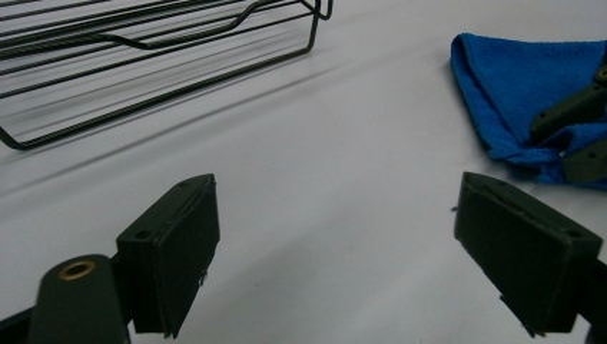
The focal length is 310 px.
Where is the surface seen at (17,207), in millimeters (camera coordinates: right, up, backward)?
(-137, -17, -148)

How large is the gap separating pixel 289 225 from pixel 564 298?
110 millimetres

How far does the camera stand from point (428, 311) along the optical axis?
13.7 centimetres

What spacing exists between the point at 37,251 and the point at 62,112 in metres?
0.09

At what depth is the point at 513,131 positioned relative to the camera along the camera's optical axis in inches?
8.03

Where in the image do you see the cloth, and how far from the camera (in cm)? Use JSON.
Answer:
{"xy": [526, 86], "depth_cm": 23.4}

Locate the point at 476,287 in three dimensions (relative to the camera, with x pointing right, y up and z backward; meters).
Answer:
(0.081, -0.054, -0.146)

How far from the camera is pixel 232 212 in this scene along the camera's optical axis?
0.16 metres

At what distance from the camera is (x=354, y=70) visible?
24.0cm

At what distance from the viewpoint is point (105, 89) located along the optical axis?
0.20 meters

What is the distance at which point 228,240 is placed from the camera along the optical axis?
14.9 cm

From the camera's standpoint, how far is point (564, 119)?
180 millimetres

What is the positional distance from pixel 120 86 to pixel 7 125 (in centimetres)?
6.3

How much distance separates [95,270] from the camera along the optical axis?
2.38 inches

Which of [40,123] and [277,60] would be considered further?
[277,60]

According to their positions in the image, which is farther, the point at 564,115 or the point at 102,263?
the point at 564,115

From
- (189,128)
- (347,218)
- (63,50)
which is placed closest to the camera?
(347,218)

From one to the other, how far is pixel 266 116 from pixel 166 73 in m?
0.08

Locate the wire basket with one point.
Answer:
(143, 49)
